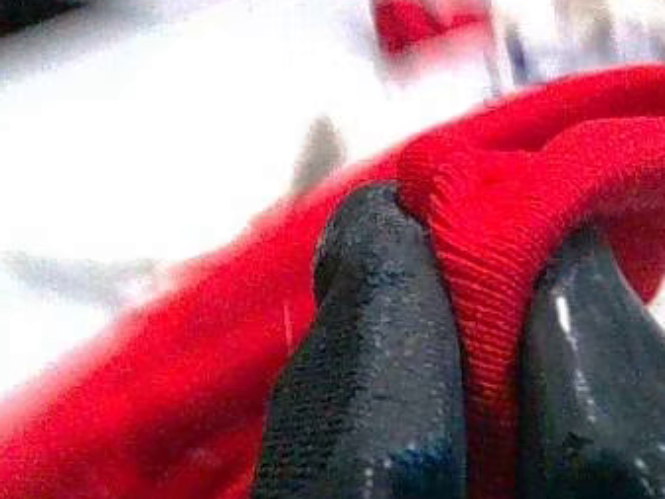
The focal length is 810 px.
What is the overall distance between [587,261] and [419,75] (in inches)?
22.55

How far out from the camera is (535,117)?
3.89 inches

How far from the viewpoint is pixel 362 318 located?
65mm

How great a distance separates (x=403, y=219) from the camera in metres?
0.076

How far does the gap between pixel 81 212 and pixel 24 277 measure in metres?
0.045

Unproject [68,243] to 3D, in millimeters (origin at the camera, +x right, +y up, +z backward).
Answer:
(-145, 4, -446)

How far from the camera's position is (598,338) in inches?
2.45

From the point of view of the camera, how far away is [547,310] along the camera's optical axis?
6.5 centimetres

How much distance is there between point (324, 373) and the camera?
63 mm

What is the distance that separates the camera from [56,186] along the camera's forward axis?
455 mm

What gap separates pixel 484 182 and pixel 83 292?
0.388 metres

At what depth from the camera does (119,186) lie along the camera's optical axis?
456 millimetres

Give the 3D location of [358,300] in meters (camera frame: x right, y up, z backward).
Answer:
(0.002, -0.004, -0.066)

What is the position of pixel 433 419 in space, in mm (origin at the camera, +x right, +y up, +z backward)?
(7, -12, -59)

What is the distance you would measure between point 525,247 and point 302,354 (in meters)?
0.021

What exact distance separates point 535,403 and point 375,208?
0.025m

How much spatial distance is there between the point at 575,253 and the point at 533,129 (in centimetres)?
3.3

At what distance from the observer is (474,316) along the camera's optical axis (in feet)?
0.219
